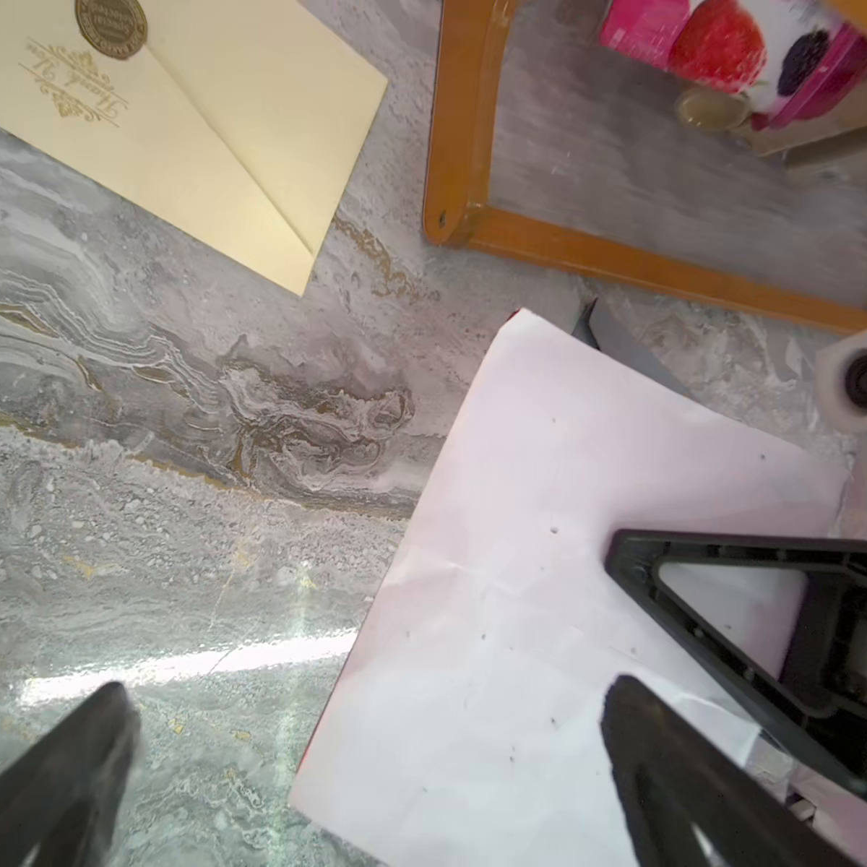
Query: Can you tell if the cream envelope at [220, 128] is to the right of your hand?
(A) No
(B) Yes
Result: A
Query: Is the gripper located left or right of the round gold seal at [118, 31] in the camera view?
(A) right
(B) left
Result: A
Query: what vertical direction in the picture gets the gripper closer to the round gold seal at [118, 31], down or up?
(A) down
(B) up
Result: B
